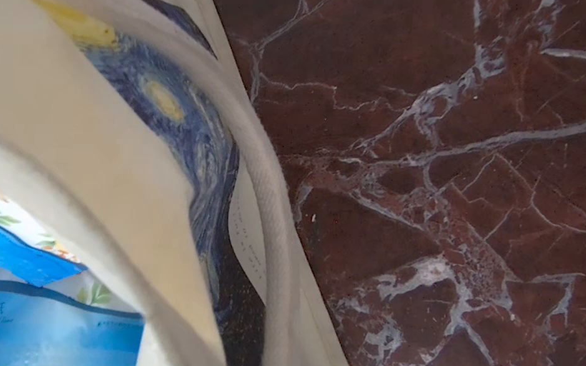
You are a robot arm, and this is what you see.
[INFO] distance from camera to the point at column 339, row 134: 326 mm
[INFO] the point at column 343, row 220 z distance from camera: 329 mm
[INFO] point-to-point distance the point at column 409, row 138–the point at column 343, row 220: 73 mm
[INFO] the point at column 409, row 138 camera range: 323 mm
